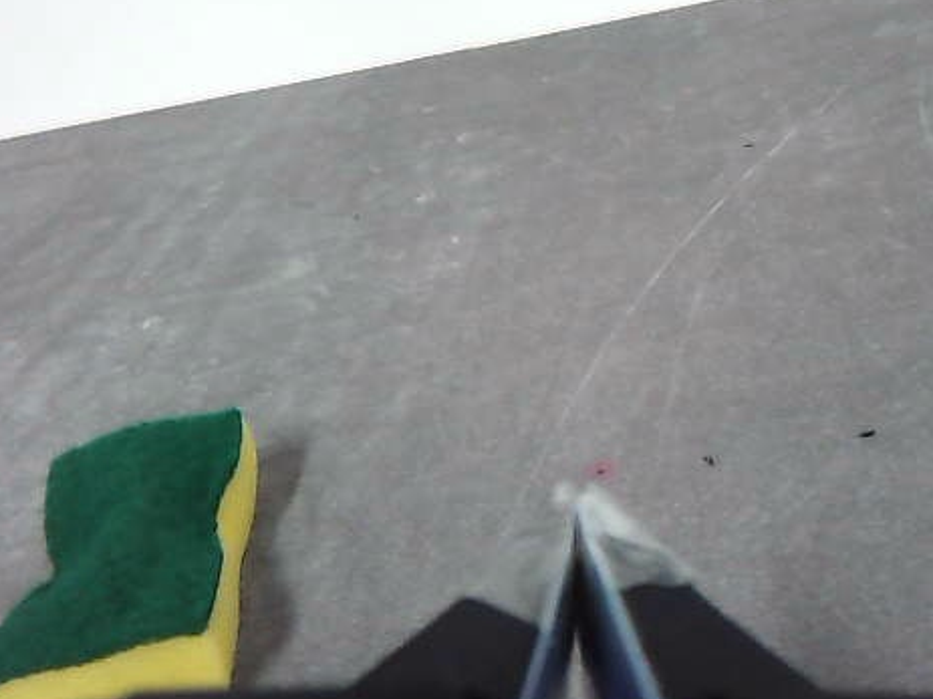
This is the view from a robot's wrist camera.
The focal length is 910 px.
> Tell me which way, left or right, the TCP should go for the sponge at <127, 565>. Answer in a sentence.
From the hand's current position, the sponge at <127, 565> is to the left.
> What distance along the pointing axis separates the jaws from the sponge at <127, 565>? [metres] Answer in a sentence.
Measured along the approach axis, the fingertips are short of the sponge at <127, 565> by 0.110 m.
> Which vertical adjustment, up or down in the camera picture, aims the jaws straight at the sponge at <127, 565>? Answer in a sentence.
Going by the hand-eye camera, the hand must shift toward the sponge at <127, 565> down.
